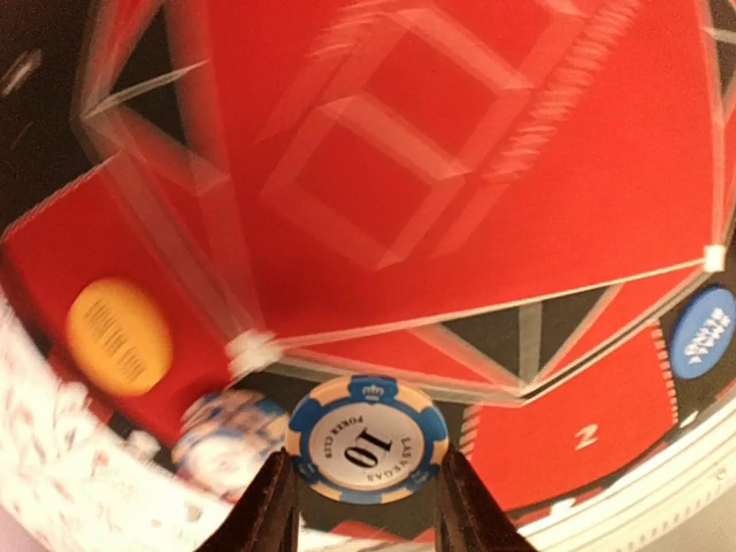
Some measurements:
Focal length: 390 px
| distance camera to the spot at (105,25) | 102 millimeters |
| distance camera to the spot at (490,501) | 67 millimeters |
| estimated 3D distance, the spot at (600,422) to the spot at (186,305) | 191 millimeters |
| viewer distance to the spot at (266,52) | 109 millimeters |
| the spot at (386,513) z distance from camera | 171 millimeters |
